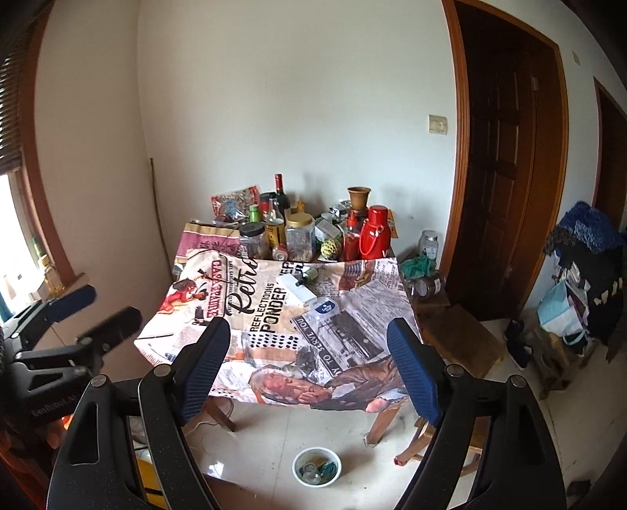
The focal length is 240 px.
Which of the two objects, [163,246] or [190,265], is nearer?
[190,265]

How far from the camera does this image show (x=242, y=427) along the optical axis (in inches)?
36.56

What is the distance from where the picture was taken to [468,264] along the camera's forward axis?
5.929ft

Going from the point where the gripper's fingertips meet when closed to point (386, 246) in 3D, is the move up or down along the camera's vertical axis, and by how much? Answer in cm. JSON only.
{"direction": "up", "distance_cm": 8.0}

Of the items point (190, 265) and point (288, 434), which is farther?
point (288, 434)

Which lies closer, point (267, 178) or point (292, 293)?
point (292, 293)

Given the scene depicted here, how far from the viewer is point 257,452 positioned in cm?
81.3

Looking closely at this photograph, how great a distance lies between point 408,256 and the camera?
1144 mm

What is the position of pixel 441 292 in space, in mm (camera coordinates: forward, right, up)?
(995, 631, -153)

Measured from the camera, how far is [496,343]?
2.322 ft

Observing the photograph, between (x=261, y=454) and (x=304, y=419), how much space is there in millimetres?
274

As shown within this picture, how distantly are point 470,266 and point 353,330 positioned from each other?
183.5 cm

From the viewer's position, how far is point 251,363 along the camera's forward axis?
491 millimetres

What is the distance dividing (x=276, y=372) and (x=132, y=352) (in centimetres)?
93.8

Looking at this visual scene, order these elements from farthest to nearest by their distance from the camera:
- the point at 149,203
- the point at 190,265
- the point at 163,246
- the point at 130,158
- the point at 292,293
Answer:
the point at 163,246 → the point at 149,203 → the point at 130,158 → the point at 190,265 → the point at 292,293

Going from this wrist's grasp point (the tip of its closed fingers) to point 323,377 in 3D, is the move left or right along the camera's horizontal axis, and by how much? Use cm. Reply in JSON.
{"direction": "right", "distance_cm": 3.5}

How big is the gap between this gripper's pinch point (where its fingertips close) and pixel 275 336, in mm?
458

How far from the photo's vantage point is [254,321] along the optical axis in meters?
0.607

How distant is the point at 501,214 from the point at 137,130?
2.387 m

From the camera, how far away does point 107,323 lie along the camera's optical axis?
0.335ft

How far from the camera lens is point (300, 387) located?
48.8cm

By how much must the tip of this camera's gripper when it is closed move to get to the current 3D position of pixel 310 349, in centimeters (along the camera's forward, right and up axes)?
(38.8, 0.8, -16.5)

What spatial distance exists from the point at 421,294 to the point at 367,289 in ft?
1.435

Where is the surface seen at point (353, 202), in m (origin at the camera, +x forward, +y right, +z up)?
(0.811, 0.163, 0.199)

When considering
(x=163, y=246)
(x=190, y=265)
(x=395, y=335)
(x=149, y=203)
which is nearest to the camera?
(x=395, y=335)

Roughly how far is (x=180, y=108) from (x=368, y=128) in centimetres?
86.8

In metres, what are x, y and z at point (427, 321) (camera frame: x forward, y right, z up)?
(0.881, 0.499, -0.252)
